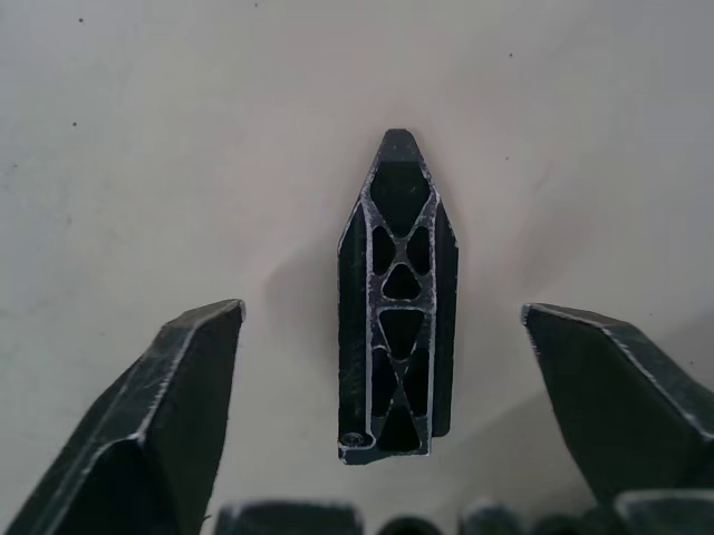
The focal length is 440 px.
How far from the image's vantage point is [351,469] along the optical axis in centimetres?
11.7

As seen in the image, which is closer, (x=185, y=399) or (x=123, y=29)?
(x=185, y=399)

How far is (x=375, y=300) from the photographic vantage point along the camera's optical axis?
94mm

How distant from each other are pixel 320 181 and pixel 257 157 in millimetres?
17

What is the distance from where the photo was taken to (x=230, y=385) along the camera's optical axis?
3.56 inches

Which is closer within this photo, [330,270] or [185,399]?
[185,399]

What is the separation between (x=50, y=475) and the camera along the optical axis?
57 millimetres

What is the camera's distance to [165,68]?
0.344 feet

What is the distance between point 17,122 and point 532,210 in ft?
0.426

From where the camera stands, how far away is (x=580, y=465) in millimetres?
84

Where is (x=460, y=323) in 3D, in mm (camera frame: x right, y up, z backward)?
(26, -15, -109)

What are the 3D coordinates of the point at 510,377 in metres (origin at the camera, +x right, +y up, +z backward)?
(0.039, -0.029, -0.109)

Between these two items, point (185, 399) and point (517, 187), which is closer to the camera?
point (185, 399)

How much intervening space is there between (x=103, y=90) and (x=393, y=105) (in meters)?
0.071

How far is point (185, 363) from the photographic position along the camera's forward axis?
6.8 cm

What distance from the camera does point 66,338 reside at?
0.120 m

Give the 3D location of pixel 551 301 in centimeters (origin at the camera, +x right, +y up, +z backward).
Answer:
(4.7, -0.9, -10.6)

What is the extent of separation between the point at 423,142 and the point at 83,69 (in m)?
0.085

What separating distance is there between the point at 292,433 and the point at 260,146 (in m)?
0.074

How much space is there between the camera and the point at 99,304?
117mm

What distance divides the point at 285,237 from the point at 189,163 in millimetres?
30
